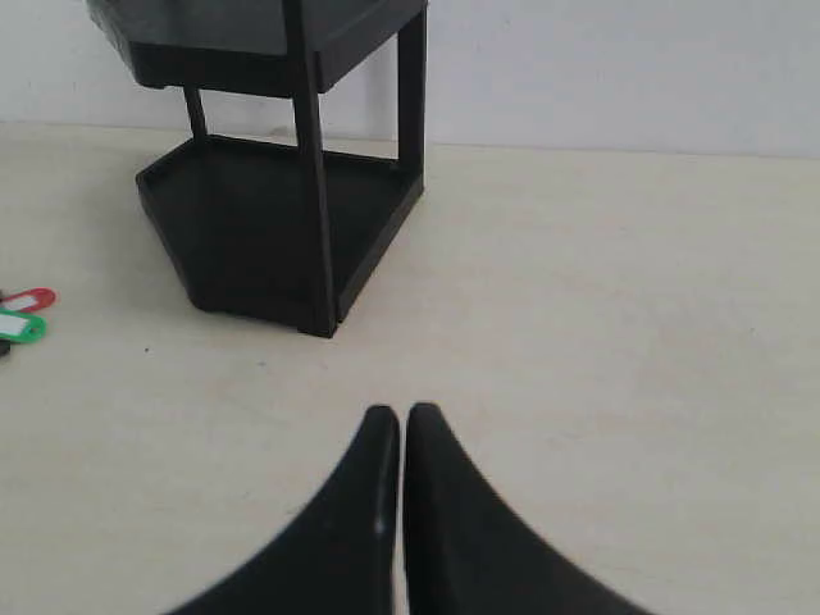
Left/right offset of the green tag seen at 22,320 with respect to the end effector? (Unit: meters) 0.247 m left, approximately.
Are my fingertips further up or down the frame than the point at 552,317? In the frame, the fingertips appear further down.
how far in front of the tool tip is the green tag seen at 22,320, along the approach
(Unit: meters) 0.282 m in the pointing direction.
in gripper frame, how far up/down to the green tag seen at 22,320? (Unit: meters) The gripper should go 0.097 m down.
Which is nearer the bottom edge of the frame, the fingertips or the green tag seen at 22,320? The fingertips are nearer the bottom of the frame than the green tag seen at 22,320.
